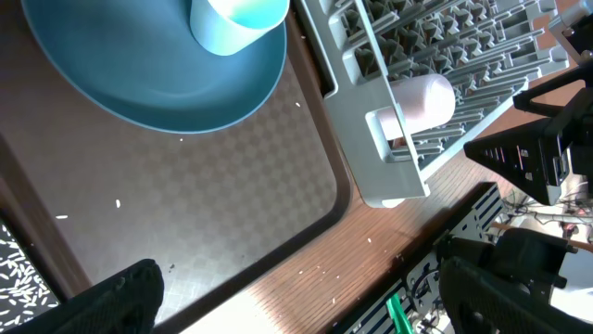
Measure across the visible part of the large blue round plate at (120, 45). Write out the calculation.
Physical size ≈ 17.8 cm
Edges: (56, 66), (283, 66)
Size in the image = 283 − 56 = 227 px
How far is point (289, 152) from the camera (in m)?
0.352
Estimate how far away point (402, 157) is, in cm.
33.7
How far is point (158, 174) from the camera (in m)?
0.279
